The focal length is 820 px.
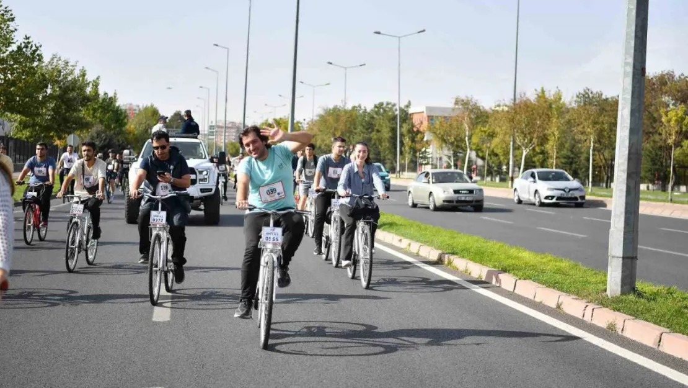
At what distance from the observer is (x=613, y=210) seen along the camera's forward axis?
840 centimetres

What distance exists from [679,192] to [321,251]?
4700cm

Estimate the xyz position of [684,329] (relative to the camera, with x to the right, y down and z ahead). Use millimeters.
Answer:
(2796, 1109, 6695)

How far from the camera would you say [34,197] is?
1406cm

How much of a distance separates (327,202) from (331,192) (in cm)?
29

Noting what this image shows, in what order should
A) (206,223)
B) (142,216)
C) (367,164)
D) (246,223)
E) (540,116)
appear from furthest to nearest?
(540,116)
(206,223)
(367,164)
(142,216)
(246,223)

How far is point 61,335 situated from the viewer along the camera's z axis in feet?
21.9

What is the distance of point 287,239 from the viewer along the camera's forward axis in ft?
23.4

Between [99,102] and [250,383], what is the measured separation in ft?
250

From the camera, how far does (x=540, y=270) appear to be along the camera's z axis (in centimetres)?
1040

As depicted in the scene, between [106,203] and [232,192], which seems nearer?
[106,203]

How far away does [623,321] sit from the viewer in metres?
7.13

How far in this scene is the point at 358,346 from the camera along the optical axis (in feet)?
20.9

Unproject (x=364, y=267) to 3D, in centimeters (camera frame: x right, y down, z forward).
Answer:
(24, 86, 957)

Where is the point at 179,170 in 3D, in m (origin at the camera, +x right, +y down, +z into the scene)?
(-1.79, -0.26, 8.86)

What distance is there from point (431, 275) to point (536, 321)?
3248 mm

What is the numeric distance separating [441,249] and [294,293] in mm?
4419

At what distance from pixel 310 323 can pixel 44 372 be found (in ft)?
8.12

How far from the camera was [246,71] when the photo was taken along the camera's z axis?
44812 millimetres

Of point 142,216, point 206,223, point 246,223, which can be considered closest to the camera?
point 246,223

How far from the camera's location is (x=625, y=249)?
8.17 m

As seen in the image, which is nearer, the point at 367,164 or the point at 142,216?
the point at 142,216
